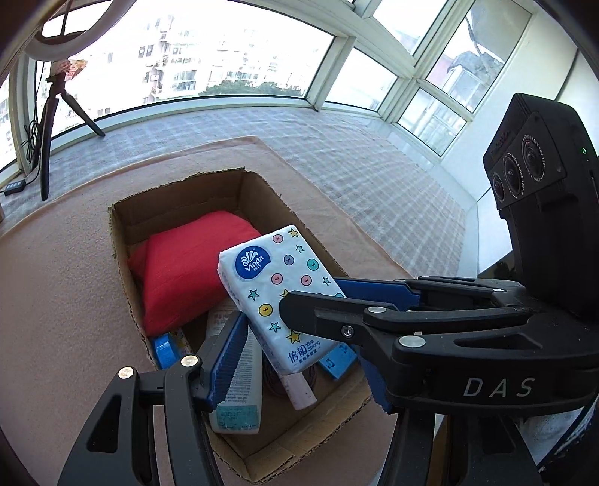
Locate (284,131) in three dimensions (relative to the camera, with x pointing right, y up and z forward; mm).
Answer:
(-39, 303, 506)

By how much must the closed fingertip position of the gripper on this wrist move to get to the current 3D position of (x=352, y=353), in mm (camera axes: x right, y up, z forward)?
(52, -64, 80)

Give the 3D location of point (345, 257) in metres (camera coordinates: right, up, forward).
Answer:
(0.061, -0.003, 0.313)

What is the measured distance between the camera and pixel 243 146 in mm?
391

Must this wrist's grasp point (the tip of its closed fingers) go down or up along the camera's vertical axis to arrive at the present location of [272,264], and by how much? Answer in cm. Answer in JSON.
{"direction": "up", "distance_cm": 3.0}

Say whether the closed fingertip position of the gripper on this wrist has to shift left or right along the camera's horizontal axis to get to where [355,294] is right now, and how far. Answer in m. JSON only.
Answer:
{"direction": "right", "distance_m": 0.031}

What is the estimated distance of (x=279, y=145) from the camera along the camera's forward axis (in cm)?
44.9

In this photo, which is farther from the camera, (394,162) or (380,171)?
(394,162)

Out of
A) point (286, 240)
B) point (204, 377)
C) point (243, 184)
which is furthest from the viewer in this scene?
point (243, 184)

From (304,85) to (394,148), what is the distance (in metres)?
0.422

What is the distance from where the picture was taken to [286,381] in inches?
6.47

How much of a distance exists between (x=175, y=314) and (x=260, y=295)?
7.7 cm

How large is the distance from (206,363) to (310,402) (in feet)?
0.405

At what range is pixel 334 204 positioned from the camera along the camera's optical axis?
37.5 centimetres

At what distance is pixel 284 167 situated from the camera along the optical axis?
1.288ft

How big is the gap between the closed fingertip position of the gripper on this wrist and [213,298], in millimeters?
68

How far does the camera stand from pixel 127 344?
0.498 feet

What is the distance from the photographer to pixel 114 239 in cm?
14.2

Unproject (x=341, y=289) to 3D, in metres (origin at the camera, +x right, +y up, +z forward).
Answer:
(0.024, -0.020, 0.131)

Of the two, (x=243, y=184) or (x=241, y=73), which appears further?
(x=241, y=73)

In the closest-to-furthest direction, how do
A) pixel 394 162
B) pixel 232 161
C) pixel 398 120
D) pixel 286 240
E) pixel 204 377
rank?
1. pixel 204 377
2. pixel 286 240
3. pixel 232 161
4. pixel 394 162
5. pixel 398 120

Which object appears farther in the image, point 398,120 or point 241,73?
point 398,120

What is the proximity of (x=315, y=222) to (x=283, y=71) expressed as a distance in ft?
1.879

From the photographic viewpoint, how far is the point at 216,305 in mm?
179

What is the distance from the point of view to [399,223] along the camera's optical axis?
0.436 metres

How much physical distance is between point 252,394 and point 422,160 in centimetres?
111.9

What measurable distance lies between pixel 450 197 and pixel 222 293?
0.908m
